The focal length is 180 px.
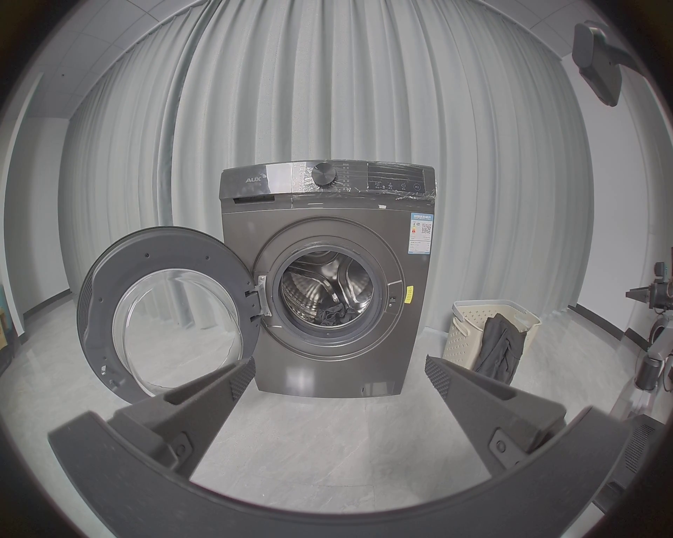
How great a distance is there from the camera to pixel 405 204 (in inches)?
17.30

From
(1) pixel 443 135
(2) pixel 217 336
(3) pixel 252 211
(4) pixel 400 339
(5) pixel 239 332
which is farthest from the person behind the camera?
(2) pixel 217 336

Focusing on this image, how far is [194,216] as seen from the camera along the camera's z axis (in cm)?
86.6

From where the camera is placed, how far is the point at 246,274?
0.45 meters

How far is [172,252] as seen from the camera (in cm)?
29.3

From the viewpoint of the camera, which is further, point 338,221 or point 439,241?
point 439,241

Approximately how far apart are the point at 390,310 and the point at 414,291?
93mm

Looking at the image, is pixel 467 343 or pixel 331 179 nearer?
pixel 331 179

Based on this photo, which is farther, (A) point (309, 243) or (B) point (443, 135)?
(B) point (443, 135)

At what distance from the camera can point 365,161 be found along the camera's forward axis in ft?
1.38

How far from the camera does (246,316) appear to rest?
0.46m

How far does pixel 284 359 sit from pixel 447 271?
3.204ft

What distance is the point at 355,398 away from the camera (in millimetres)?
653

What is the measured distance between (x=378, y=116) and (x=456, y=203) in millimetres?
631

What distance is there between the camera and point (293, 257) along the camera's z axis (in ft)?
1.61

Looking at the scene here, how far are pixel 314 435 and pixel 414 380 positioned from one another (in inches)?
19.95

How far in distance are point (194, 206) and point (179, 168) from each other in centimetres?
25.2

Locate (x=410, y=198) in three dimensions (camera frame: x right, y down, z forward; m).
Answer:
(0.192, -0.181, 0.430)

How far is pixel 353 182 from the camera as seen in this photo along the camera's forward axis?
42.4 cm

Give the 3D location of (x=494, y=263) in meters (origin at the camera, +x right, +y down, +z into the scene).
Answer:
(0.994, -0.033, 0.915)

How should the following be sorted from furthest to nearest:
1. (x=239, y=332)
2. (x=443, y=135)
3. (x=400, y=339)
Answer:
(x=443, y=135), (x=400, y=339), (x=239, y=332)

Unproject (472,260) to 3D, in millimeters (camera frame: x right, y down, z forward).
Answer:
(798, -45, 910)

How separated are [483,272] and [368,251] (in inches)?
36.19
